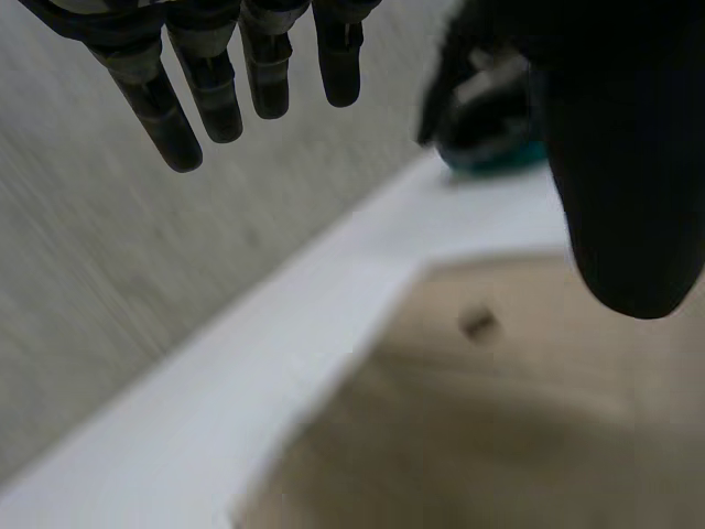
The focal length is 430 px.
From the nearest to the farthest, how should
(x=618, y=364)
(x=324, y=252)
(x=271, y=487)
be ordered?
(x=618, y=364) → (x=271, y=487) → (x=324, y=252)

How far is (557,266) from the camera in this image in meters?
0.323

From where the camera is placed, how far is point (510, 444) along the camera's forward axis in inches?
8.51

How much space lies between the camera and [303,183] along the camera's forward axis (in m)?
0.740

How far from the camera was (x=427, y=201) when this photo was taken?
613 mm

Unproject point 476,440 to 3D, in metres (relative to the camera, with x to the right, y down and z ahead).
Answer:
(0.065, 0.092, 0.229)

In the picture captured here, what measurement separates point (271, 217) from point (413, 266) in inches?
13.12

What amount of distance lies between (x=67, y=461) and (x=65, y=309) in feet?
0.595

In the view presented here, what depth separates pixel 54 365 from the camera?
53.4cm

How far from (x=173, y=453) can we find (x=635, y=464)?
0.342 meters

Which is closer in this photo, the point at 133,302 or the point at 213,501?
the point at 213,501

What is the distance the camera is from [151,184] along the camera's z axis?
599 millimetres

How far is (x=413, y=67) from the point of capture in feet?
2.919

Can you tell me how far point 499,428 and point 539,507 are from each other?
0.157 feet

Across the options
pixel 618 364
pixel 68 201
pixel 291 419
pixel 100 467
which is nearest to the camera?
pixel 618 364

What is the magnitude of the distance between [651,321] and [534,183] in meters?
0.269

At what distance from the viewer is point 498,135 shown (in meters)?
0.507

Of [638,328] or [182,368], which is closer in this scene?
[638,328]

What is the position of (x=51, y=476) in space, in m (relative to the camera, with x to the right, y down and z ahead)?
(-0.326, 0.225, 0.463)

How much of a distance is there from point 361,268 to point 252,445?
25.2 centimetres

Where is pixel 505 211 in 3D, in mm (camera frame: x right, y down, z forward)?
(159, -60, 453)

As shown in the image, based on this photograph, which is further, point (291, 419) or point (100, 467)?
point (100, 467)

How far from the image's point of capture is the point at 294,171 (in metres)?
0.730
